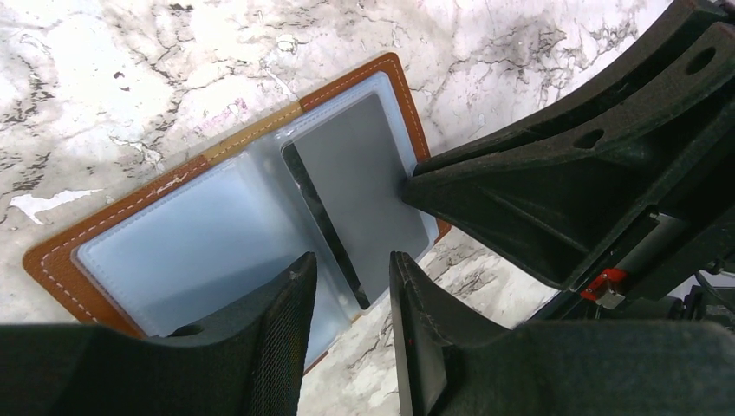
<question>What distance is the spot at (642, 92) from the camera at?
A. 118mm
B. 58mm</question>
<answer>A. 118mm</answer>
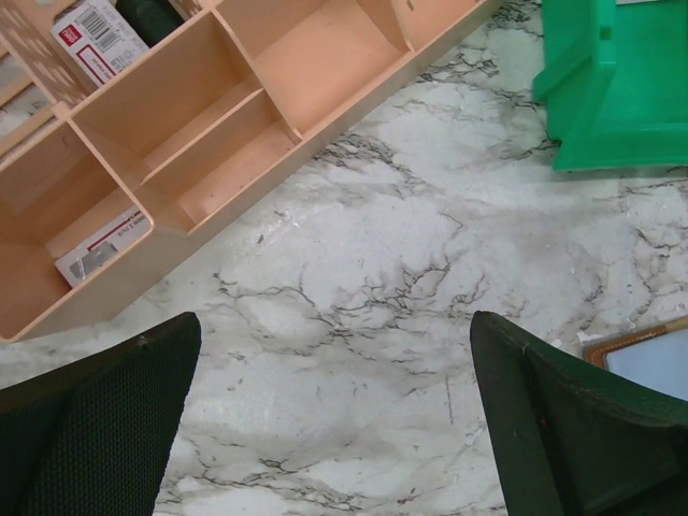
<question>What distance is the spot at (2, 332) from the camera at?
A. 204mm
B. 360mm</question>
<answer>A. 204mm</answer>
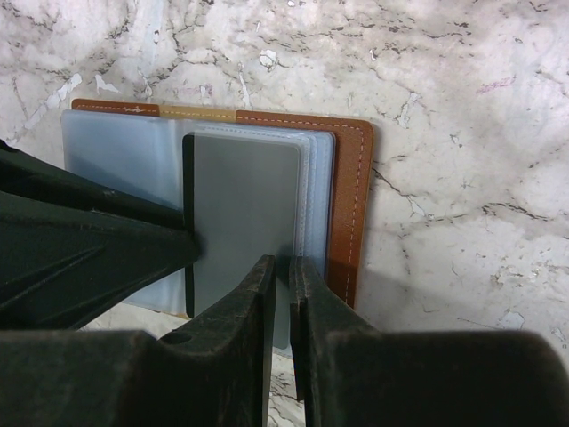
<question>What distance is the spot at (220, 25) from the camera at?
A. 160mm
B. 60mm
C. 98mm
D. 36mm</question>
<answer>A. 160mm</answer>
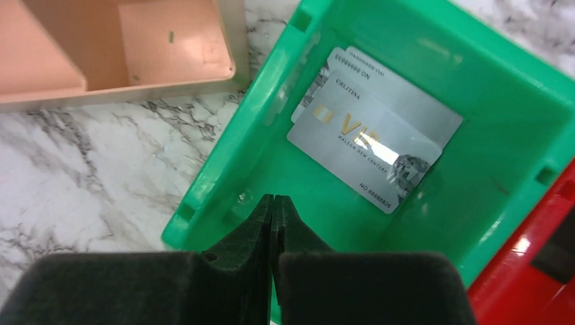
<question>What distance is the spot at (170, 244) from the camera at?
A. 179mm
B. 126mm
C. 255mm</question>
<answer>B. 126mm</answer>
